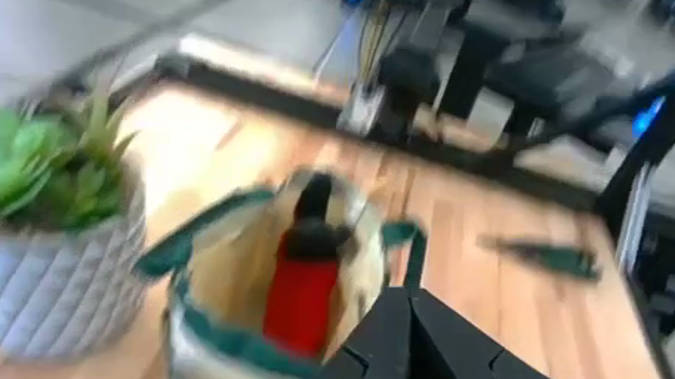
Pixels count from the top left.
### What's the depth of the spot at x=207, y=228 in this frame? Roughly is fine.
roughly 32 centimetres

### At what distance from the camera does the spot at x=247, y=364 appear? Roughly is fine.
roughly 24 centimetres

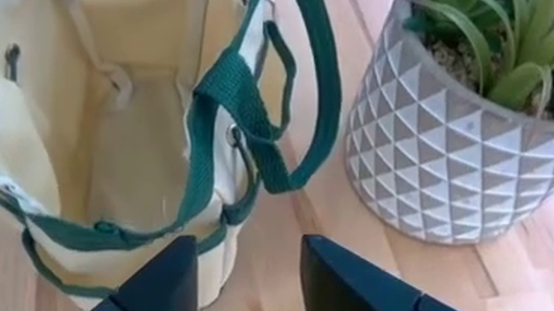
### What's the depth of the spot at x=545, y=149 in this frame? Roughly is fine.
roughly 23 centimetres

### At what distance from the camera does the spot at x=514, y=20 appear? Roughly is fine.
roughly 22 centimetres

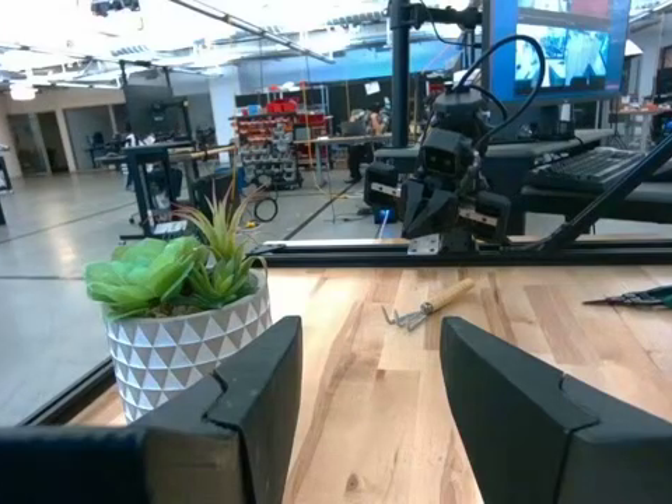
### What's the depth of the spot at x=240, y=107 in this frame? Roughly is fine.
roughly 451 centimetres

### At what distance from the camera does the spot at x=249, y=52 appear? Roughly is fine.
roughly 451 centimetres

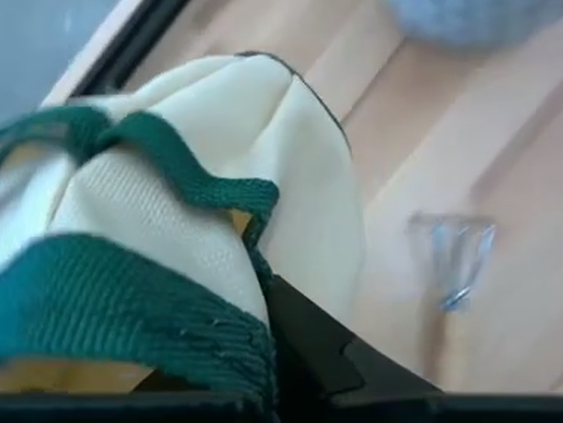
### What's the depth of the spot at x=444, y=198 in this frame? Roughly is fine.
roughly 33 centimetres

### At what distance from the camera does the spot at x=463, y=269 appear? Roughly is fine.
roughly 33 centimetres

